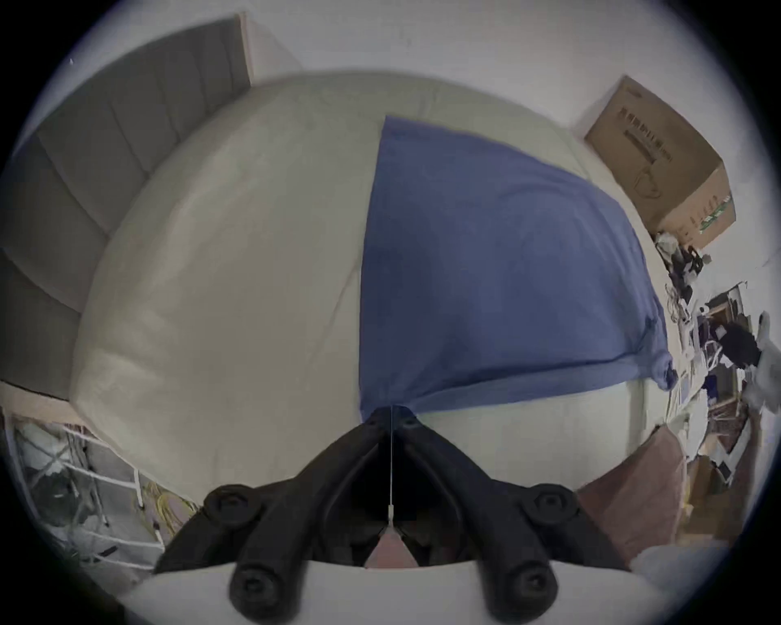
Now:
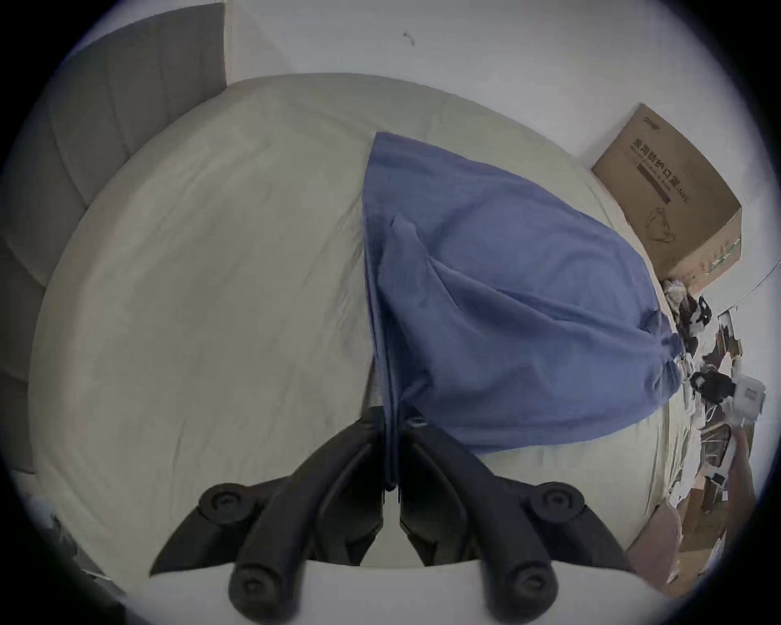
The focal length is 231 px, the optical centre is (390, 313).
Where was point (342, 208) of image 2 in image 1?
[372, 157]
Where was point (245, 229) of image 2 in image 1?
[314, 167]
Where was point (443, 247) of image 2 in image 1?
[434, 176]
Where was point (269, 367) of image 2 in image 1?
[338, 222]
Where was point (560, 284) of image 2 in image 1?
[521, 201]
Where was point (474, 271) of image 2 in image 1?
[453, 187]
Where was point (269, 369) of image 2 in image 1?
[338, 223]
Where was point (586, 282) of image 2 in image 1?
[547, 204]
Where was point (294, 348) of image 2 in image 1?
[352, 214]
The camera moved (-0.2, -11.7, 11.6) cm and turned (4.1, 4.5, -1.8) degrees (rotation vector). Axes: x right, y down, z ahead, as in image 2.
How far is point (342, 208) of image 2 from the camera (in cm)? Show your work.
Same point in image 1: (372, 157)
Lens distortion: too large to triangulate
Depth ≈ 18.1 cm
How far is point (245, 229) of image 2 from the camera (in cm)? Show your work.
Same point in image 1: (314, 167)
Lens distortion: too large to triangulate
Depth ≈ 15.5 cm
